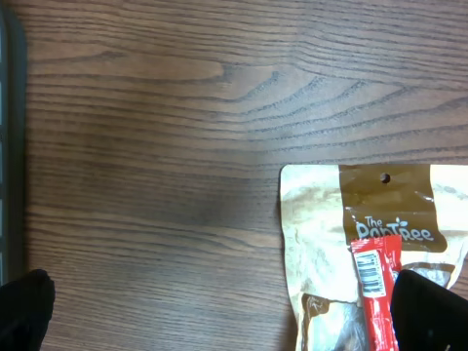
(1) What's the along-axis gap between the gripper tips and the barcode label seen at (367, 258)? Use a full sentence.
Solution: The gripper's remaining advance to be level with the barcode label seen at (367, 258) is 4 inches.
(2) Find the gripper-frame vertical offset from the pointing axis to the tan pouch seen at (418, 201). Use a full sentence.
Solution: The gripper's vertical error to the tan pouch seen at (418, 201), expressed in its own frame, is 2 inches down.
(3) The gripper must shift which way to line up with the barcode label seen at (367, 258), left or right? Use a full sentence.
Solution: To line up with the barcode label seen at (367, 258), the gripper must shift right.
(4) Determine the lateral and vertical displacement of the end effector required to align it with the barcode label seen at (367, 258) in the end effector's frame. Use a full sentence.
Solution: To center the barcode label seen at (367, 258) on the tool axis, the gripper moves 4 inches to the right and 3 inches down.
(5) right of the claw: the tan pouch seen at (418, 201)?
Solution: Yes.
